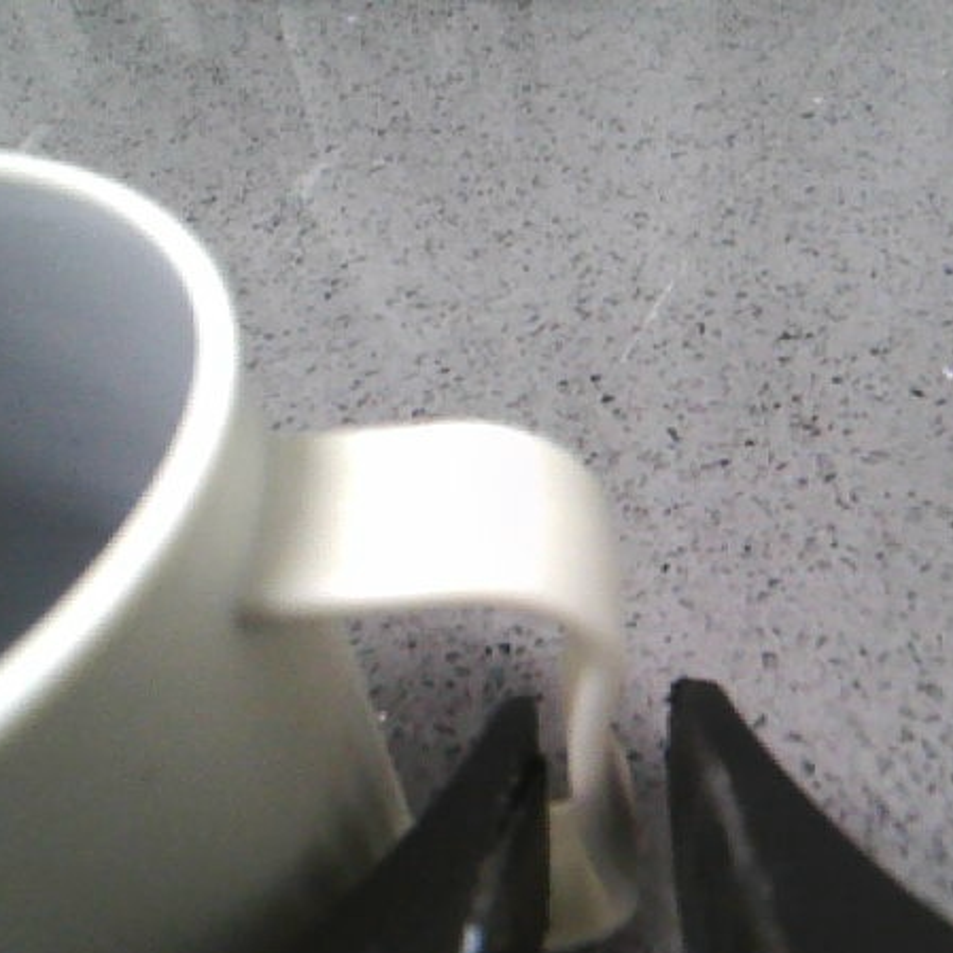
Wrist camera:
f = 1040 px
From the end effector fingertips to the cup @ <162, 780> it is 6.8 cm.
